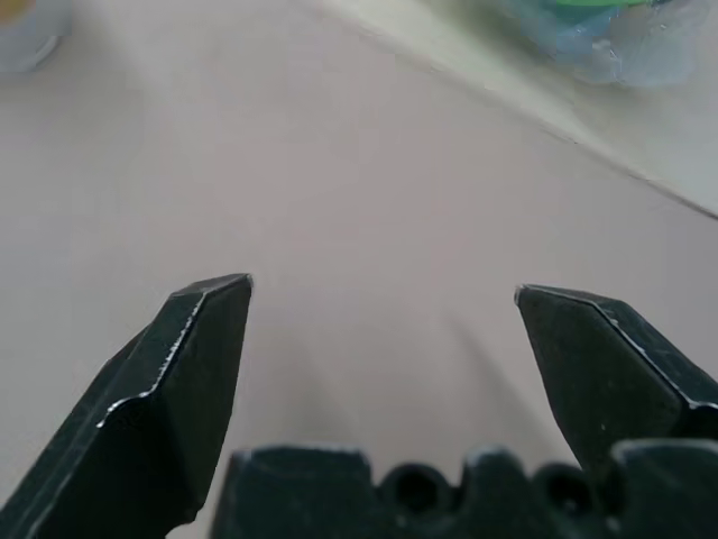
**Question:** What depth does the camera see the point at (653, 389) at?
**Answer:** ~6.2 centimeters.

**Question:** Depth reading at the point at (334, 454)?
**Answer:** ~5.8 centimeters.

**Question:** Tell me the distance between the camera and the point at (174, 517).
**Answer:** ~6.8 centimeters.

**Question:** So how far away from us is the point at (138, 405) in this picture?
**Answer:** ~5.6 centimeters.

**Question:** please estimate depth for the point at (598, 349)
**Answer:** ~7.2 centimeters.

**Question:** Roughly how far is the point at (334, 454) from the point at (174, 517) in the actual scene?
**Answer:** ~3.0 centimeters.

